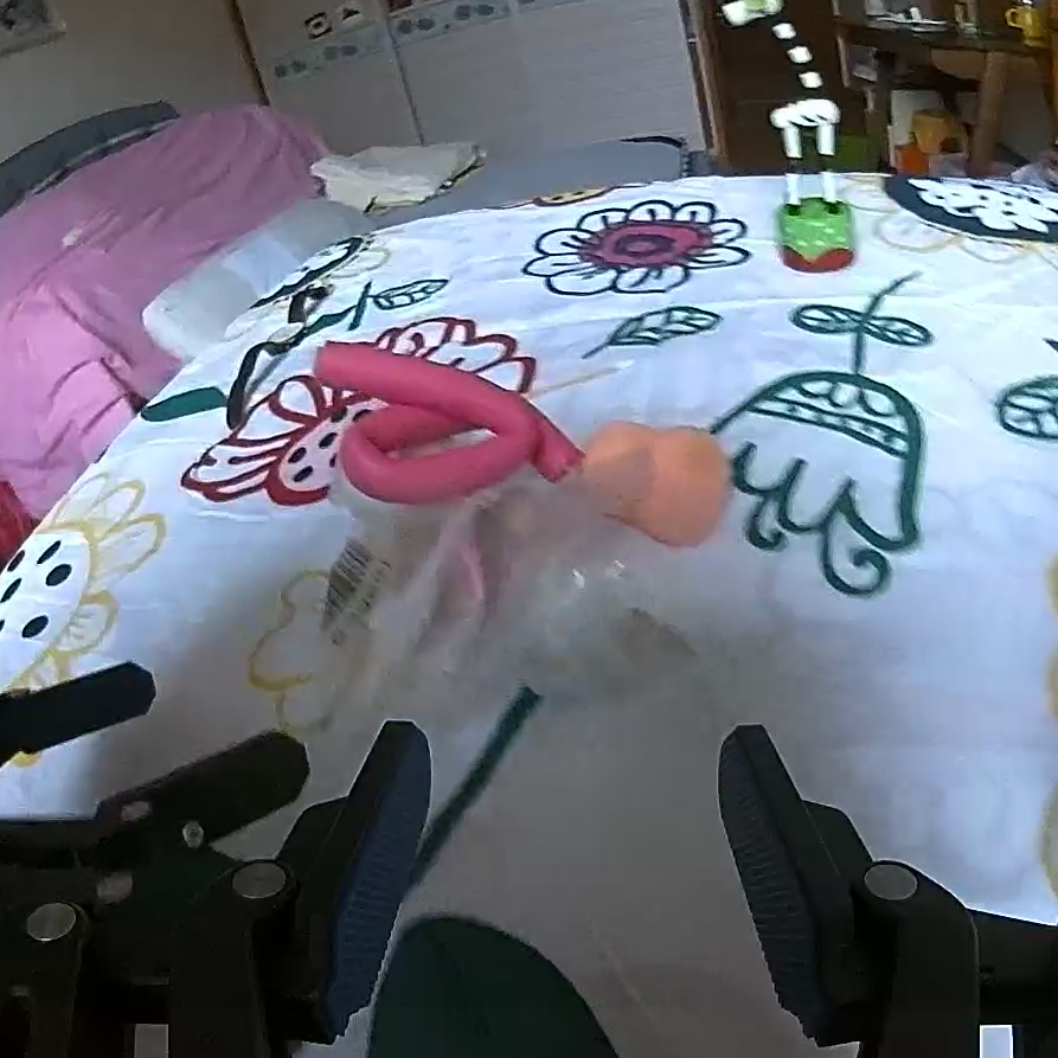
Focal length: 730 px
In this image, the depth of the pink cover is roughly 1.237 meters.
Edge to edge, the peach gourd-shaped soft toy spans 0.035 meters.
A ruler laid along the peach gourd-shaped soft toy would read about 0.050 meters.
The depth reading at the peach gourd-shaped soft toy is 0.225 meters.
